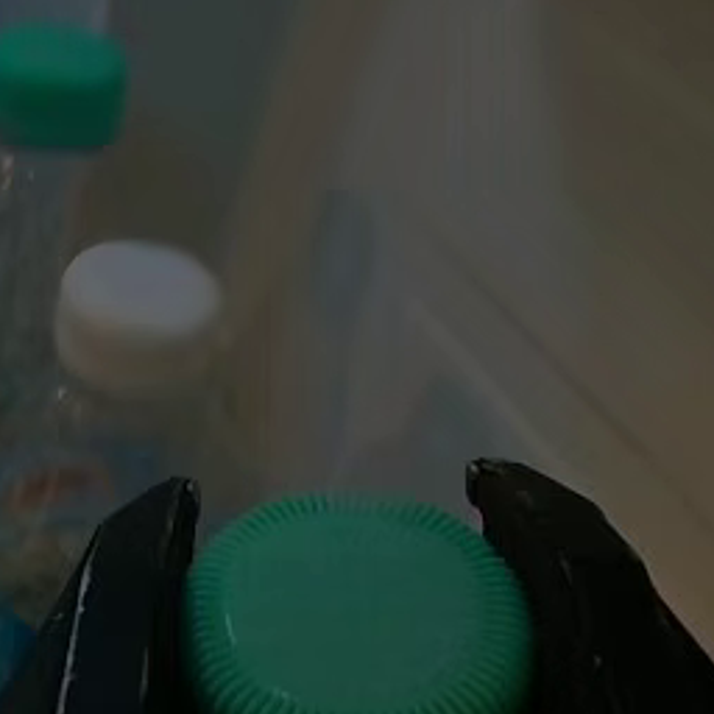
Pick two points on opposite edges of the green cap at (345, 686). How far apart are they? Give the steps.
Physical size ≈ 2.5 cm
Edges: (191, 686), (528, 686)
Apparent size = 528 − 191 = 337 px
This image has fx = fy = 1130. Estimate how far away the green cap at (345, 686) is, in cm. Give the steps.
Depth = focal length × physical size ÷ apparent size = 1130 × 2.5 ÷ 337 = 8.4 cm
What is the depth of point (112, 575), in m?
0.086
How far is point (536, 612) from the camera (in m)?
0.088
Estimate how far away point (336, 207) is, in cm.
29.4
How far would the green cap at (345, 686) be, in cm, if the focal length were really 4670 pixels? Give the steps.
Depth = focal length × physical size ÷ apparent size = 4670 × 2.5 ÷ 337 = 34.6 cm
